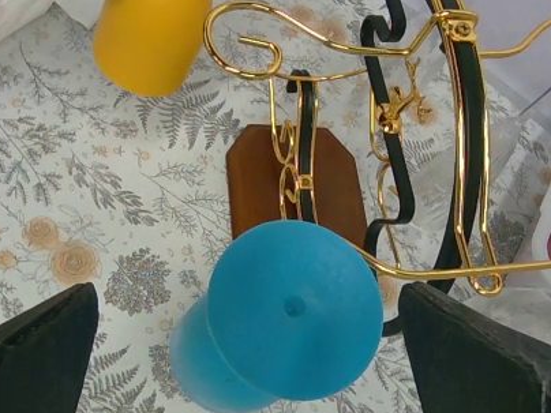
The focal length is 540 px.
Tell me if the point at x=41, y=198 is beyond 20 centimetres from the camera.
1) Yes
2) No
1) Yes
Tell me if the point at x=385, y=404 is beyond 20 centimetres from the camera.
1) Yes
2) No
1) Yes
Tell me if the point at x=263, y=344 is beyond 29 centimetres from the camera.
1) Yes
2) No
2) No
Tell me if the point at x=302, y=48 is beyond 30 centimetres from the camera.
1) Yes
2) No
1) Yes
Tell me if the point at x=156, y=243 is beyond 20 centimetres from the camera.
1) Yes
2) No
1) Yes
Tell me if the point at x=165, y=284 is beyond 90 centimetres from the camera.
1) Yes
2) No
2) No
